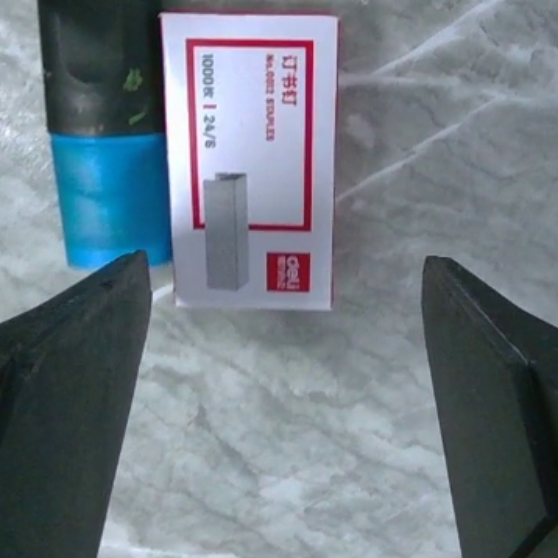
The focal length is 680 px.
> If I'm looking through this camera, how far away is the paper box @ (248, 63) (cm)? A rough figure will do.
Around 14 cm.
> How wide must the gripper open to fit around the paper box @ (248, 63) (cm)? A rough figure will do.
Around 4 cm.
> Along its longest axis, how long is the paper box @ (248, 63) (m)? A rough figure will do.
Around 0.07 m.
